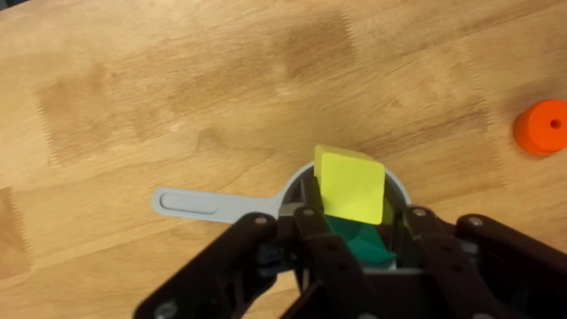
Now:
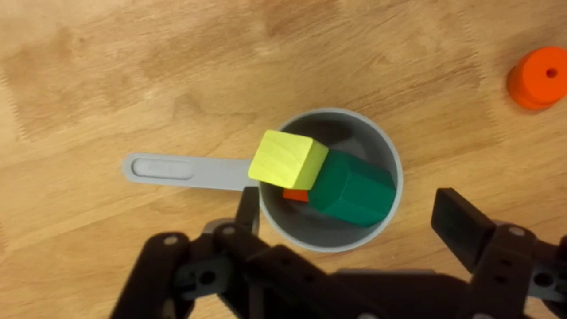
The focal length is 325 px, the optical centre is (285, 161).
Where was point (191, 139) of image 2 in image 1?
[212, 171]
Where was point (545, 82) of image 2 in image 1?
[549, 132]
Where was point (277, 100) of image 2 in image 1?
[295, 137]
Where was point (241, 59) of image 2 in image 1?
[262, 97]
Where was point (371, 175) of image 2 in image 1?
moved
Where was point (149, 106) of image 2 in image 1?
[175, 138]
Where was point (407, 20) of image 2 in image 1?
[420, 67]
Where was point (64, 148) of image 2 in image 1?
[93, 174]
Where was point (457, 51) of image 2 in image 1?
[466, 98]
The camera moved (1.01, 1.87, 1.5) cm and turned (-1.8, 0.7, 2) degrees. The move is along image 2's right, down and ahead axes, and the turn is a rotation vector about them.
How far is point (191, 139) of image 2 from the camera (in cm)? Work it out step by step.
In image 1: (212, 171)
Lens distortion: small
With the camera's turn undone = (212, 171) rotated by (1.8, -0.7, -2) degrees = (208, 163)
Disparity in y = 163 - 139 = 24 px
Pixels from centre = 163 - 161 = 2 px
Depth = (focal length * move down - pixels from centre * move ahead) / disparity = (325 * 1.87 - 2 * 1.5) / 24 = (607.75 - 3) / 24 = 604.75 / 24 = 25.2 cm
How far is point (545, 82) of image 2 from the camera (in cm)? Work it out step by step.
In image 1: (549, 132)
Lens distortion: small
With the camera's turn undone = (549, 132) rotated by (1.8, -0.7, -2) degrees = (542, 113)
Disparity in y = 113 - 82 = 31 px
Pixels from centre = 113 - 161 = -48 px
Depth = (focal length * move down - pixels from centre * move ahead) / disparity = (325 * 1.87 - (-48) * 1.5) / 31 = (607.75 - (-72)) / 31 = 679.75 / 31 = 21.9 cm
